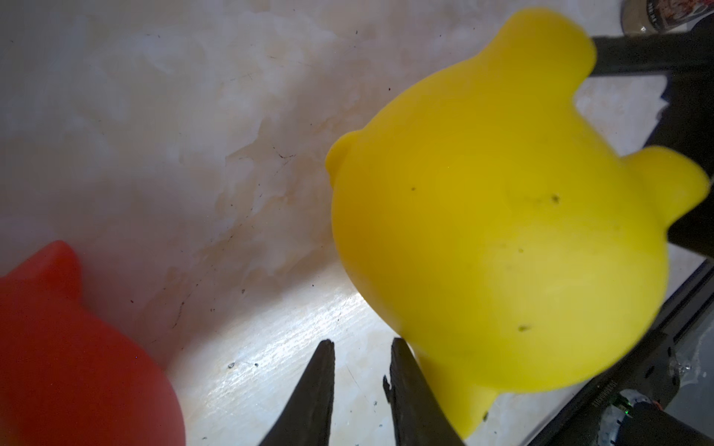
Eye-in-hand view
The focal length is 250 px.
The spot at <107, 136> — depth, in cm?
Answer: Close to 10.7 cm.
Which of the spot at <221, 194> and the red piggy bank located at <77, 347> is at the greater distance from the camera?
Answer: Probably the spot at <221, 194>.
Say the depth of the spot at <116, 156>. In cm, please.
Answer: Roughly 10.8 cm from the viewpoint.
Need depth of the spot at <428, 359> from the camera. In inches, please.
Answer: I'd say 3.2 in.
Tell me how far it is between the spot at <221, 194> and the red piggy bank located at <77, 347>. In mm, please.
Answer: Best guess: 69 mm.
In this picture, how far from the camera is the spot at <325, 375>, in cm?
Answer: 7.6 cm or so.
